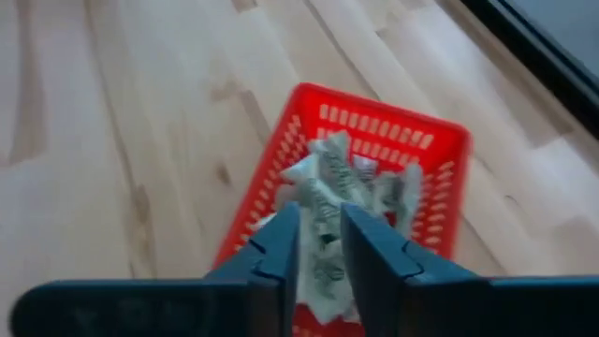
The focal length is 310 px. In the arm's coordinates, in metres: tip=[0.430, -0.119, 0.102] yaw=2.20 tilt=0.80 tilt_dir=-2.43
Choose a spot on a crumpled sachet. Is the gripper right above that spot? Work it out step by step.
Crumpled sachet: pixel (326, 225)
Where the gripper would land: (327, 255)
Gap right in the picture ≈ 0.000 m
Gap up in the picture ≈ 0.016 m
Picture right, in the arm's axes = (cos(yaw), sin(yaw)) = (cos(2.20), sin(2.20)) = (-0.589, 0.808)
Picture up, in the arm's axes = (-sin(yaw), cos(yaw)) = (-0.808, -0.589)
Move = gap right × picture right + gap up × picture up = 0.000 × (-0.589, 0.808) + 0.016 × (-0.808, -0.589) = (-0.013, -0.009) m
Goal = tip + move = (0.430, -0.119) + (-0.013, -0.009) = (0.417, -0.128) m
Distance to move = √((-0.013)² + (-0.009)²) = 0.016 m
Lined up (within 0.02 m)? 0.016 < 0.02, so yes
